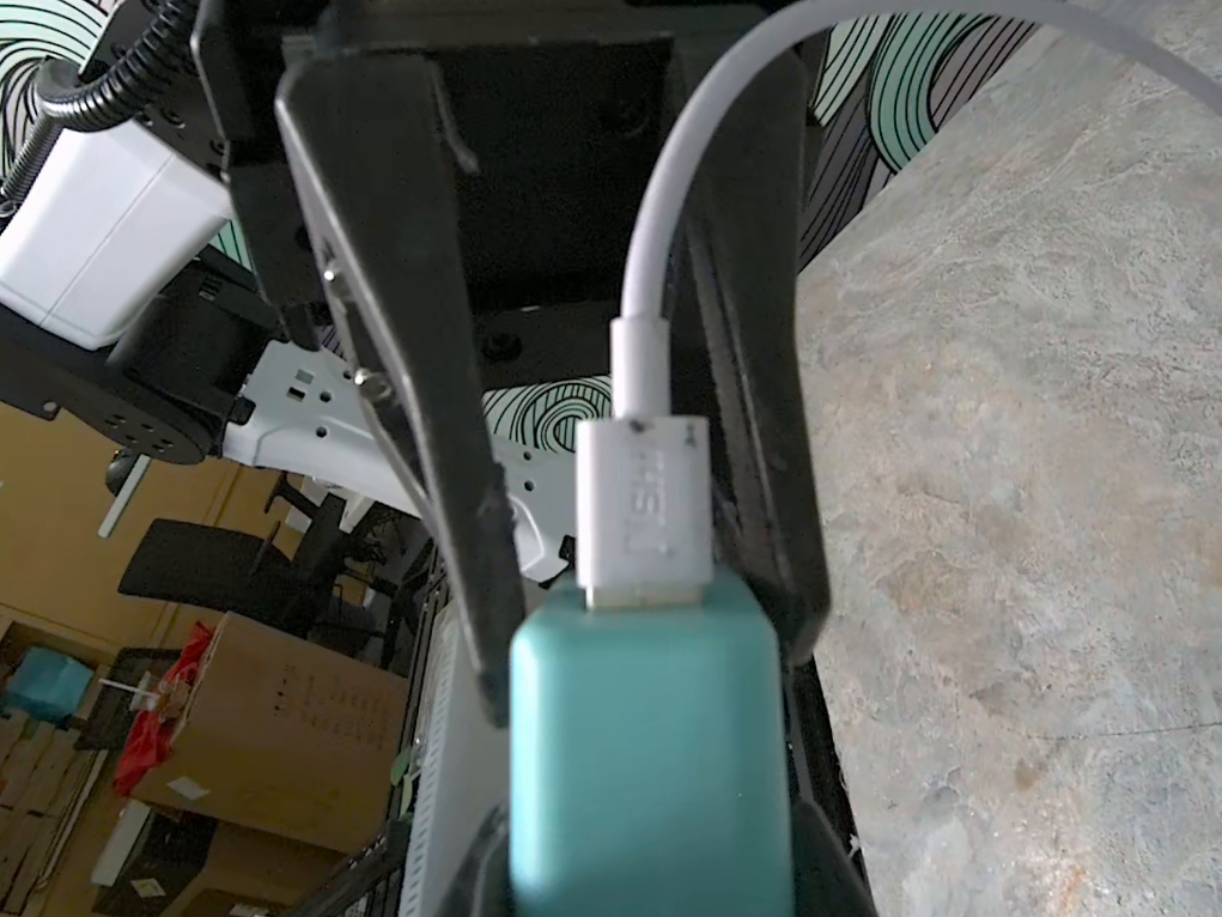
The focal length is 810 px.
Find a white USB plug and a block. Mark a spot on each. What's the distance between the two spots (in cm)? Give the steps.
White USB plug: at (639, 498), depth ≈ 8.2 cm
Block: at (639, 799), depth ≈ 7.2 cm
Offset in the image plane ≈ 2.4 cm
Depth offset = 8.2 - 7.2 = 1.0 cm
Total distance = √(offset in the image plane² + depth offset²) = √(2.4² + 1.0²) = 2.6 cm
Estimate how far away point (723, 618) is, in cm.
7.6
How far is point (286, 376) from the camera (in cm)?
43.4
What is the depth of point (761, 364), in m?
0.101
